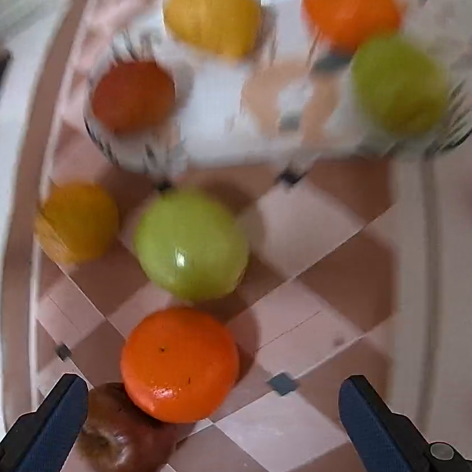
(1) What gripper opening do I need for the green fruit @ x=191, y=248?
a. 126 millimetres b. 59 millimetres
Solution: b
(2) how wide would u say the orange @ x=178, y=359 is
a. 104 millimetres b. 32 millimetres c. 187 millimetres d. 58 millimetres
Solution: d
(3) From where this photo was taken, how far away is the lemon @ x=75, y=225?
a. 378 millimetres b. 194 millimetres
Solution: b
(4) How far is the green fruit @ x=191, y=248 from me, looking through this camera?
a. 36 millimetres b. 77 millimetres c. 165 millimetres
Solution: c
